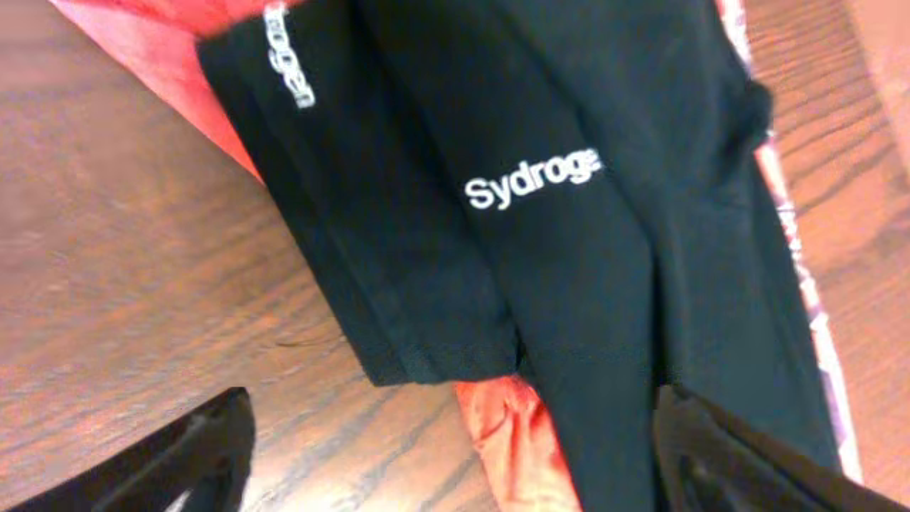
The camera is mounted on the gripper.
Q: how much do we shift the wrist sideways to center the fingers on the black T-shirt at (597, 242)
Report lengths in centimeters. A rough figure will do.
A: right by 6
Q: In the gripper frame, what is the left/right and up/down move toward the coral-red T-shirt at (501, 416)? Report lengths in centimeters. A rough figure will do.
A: right by 2, down by 7
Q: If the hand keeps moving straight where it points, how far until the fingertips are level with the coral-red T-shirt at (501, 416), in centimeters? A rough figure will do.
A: 7
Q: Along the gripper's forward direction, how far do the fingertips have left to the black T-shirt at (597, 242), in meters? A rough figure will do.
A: 0.09
